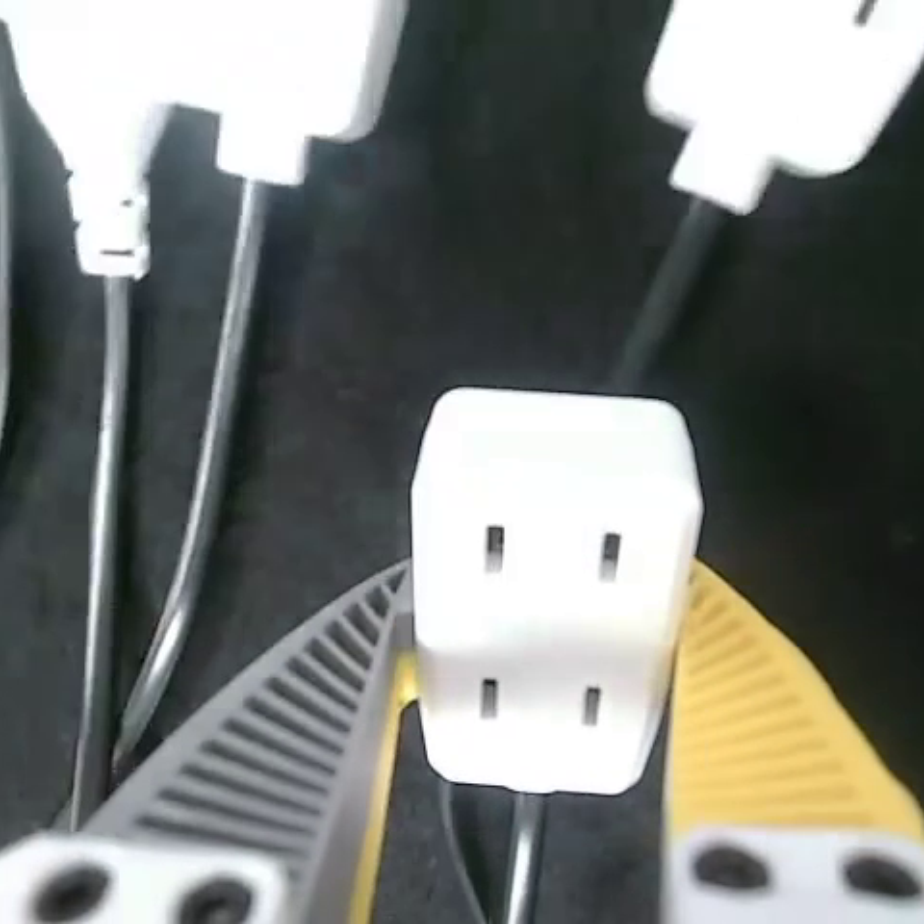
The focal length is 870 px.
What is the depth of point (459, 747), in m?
0.120
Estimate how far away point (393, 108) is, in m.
0.136
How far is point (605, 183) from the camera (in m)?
0.135
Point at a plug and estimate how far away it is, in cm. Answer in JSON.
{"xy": [555, 501], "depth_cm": 10.1}
